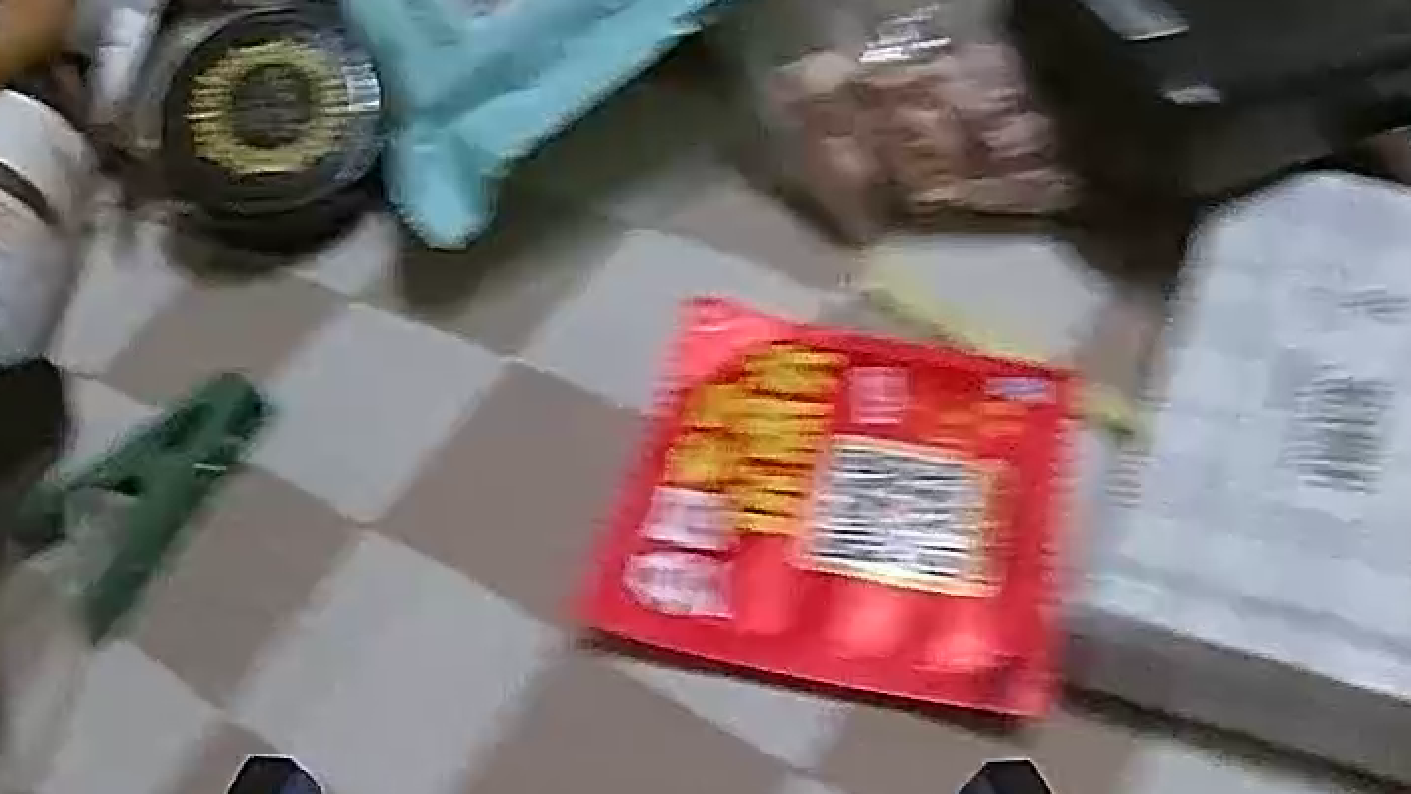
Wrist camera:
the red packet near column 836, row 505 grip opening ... 6.4 cm
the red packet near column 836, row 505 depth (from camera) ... 17.6 cm
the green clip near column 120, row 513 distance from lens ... 19.9 cm
